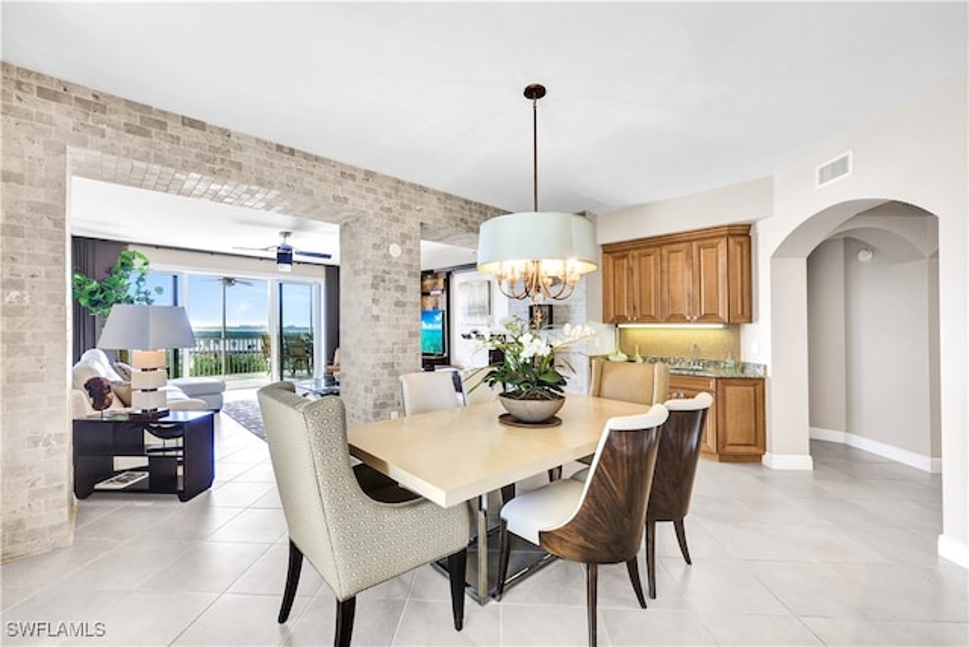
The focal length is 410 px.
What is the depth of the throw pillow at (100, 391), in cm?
324.0
